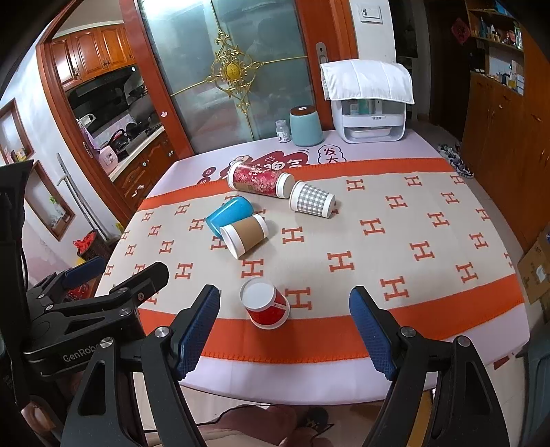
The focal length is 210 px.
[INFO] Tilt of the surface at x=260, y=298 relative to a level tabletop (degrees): 4 deg
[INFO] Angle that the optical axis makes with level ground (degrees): 44 deg
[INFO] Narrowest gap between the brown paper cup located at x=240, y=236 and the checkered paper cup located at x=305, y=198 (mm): 68 millimetres
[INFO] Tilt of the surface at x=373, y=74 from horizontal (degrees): 50 deg
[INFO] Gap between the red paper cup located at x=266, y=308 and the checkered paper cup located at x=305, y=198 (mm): 191 millimetres
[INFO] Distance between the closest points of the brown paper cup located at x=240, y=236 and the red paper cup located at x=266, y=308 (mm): 97 millimetres
